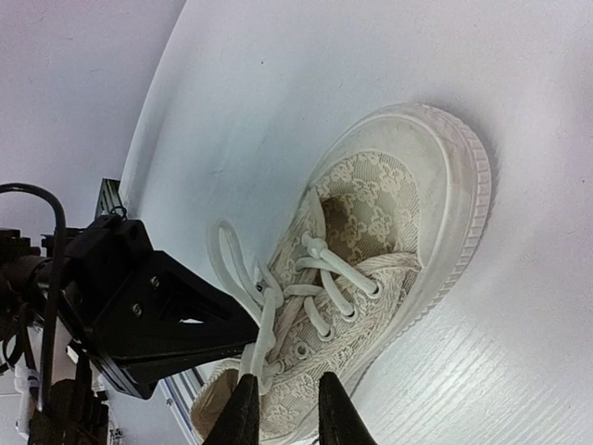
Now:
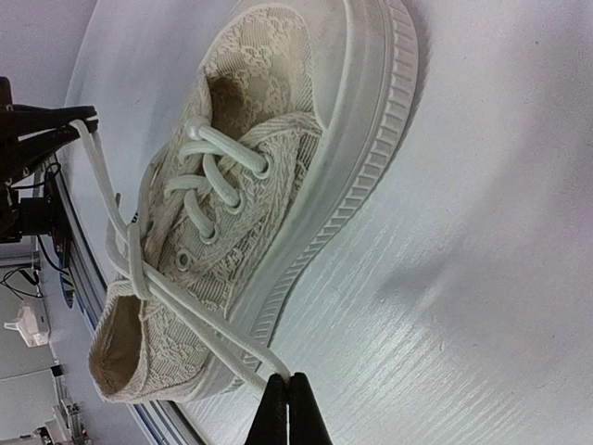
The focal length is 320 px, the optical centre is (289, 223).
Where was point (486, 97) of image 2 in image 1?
[539, 227]
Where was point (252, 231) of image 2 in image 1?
[362, 335]
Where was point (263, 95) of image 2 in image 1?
[368, 218]
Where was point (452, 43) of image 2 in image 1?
[517, 177]
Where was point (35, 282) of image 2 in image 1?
hidden
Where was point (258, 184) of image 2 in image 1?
[369, 302]
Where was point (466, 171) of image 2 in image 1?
[517, 286]
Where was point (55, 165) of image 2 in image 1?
[119, 208]
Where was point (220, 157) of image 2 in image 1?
[337, 275]
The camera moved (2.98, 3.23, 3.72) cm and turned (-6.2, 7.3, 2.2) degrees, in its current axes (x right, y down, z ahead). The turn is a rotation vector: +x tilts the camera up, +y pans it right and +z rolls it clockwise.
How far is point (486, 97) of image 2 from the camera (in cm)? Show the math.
In image 1: (539, 227)
Lens distortion: too large to triangulate
Depth ≈ 10.2 cm
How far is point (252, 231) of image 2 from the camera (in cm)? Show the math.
In image 1: (362, 335)
Lens distortion: too large to triangulate
Depth ≈ 10.9 cm
